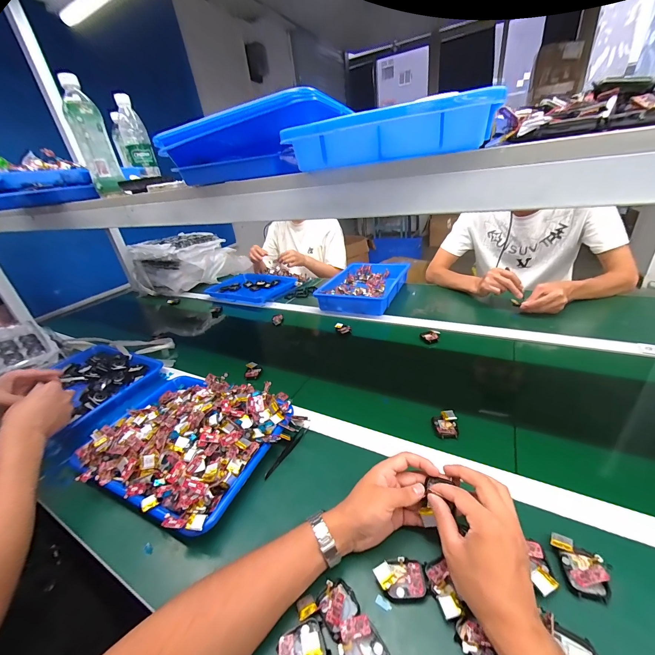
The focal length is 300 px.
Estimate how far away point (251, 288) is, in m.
1.238
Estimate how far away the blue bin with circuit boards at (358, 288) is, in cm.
108.8
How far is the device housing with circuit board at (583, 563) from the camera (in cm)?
32.1
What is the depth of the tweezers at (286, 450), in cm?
51.2
